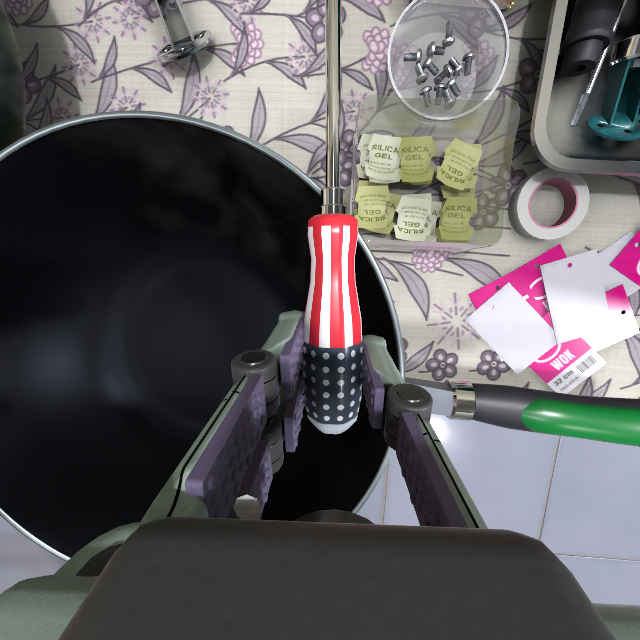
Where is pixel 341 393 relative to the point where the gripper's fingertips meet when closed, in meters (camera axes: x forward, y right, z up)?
(-0.005, 0.004, -0.011)

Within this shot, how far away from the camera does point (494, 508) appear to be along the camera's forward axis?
1.740 ft

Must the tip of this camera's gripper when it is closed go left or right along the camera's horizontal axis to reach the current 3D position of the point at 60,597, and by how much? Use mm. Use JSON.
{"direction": "left", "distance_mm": 36}

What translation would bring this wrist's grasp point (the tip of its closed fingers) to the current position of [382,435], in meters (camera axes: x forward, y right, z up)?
(0.055, 0.036, -0.055)

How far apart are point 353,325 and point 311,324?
1.9 cm

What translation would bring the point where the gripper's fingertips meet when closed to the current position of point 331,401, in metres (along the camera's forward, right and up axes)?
(-0.004, -0.001, -0.015)

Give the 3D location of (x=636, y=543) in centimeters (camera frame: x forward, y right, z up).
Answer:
(52.9, 60.4, -42.6)

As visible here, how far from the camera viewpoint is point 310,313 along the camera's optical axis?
0.124 metres

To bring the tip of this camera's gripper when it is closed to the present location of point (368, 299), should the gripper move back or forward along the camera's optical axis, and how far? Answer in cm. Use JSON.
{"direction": "forward", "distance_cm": 5.0}

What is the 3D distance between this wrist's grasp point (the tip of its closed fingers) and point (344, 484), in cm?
12.2

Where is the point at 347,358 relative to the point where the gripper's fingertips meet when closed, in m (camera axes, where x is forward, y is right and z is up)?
(-0.008, 0.006, 0.006)

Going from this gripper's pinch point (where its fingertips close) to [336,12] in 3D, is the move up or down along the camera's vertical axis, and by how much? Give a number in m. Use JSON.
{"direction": "up", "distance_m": 0.133}

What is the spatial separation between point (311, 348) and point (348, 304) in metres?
0.026

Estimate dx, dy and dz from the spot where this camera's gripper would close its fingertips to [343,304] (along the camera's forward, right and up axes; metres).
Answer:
(-0.012, 0.004, 0.029)

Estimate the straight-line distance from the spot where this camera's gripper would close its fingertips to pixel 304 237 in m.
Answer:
0.110

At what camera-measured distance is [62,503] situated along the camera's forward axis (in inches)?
8.67

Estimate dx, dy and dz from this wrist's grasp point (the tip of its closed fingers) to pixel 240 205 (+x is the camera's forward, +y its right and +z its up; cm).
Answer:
(7.7, -6.5, 10.8)

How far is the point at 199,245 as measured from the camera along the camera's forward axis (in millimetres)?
244

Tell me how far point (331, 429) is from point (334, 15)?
0.545ft

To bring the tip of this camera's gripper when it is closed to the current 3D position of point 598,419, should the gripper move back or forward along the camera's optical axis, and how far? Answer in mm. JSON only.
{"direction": "forward", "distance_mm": 19}
